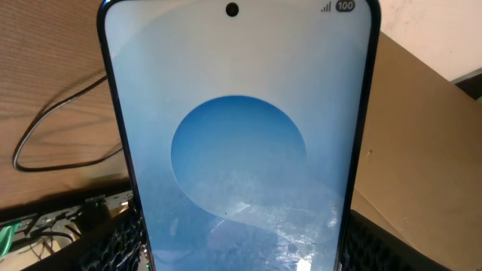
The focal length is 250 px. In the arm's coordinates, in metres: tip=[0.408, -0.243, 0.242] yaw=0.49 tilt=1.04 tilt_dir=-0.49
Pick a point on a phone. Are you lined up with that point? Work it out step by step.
Phone: pixel (239, 74)
Going straight down, the gripper lands at: (240, 222)
Gap right in the image: about 0.028 m
Gap up in the image: about 0.038 m
Image right, in the arm's axes = (cos(yaw), sin(yaw)) = (cos(0.49), sin(0.49)) = (0.882, 0.471)
Image up, in the arm's axes = (-sin(yaw), cos(yaw)) = (-0.471, 0.882)
Move = gap right * image right + gap up * image up = 0.028 * (0.882, 0.471) + 0.038 * (-0.471, 0.882) = (0.007, 0.047) m
New position = tip + move = (0.408, -0.243) + (0.007, 0.047) = (0.415, -0.196) m
Distance to move = sqrt(0.007^2 + 0.047^2) = 0.048 m
Lined up (within 0.02 m)? 0.048 >= 0.02, so no
